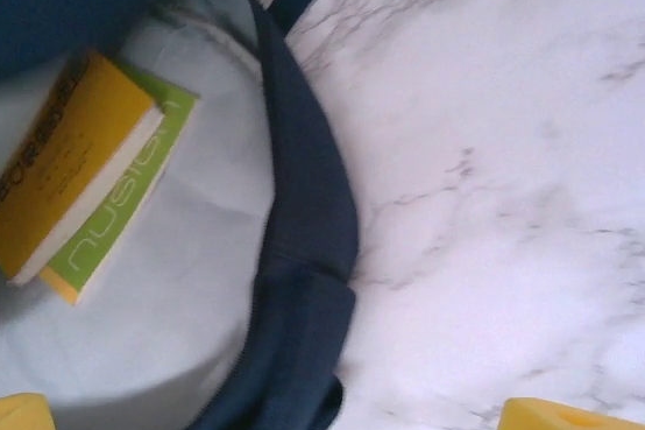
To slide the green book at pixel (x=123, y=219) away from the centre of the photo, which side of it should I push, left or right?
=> Right.
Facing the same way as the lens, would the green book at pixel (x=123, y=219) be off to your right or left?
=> Left.
